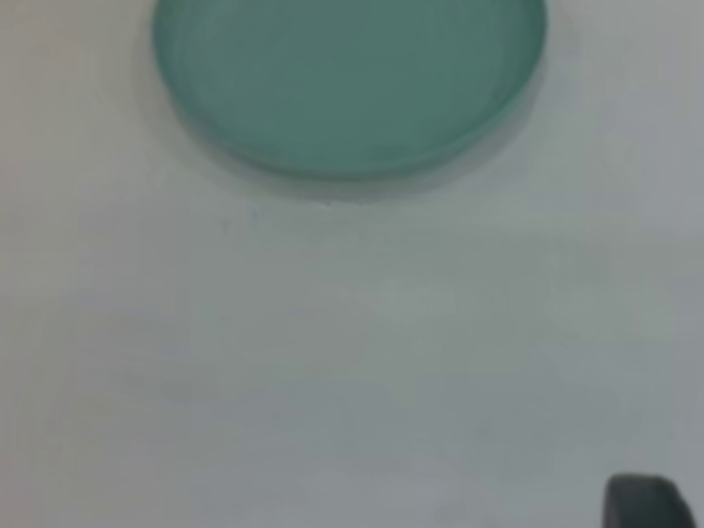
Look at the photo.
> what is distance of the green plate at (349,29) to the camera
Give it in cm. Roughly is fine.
58cm.
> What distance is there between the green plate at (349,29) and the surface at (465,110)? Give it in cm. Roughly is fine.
8cm.
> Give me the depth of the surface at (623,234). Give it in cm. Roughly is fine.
51cm.
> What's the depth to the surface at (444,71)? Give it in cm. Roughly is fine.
56cm.
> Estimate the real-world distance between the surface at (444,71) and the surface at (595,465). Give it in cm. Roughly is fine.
22cm.
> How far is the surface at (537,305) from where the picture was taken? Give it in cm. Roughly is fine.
49cm.
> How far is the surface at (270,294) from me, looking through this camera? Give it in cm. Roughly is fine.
50cm.
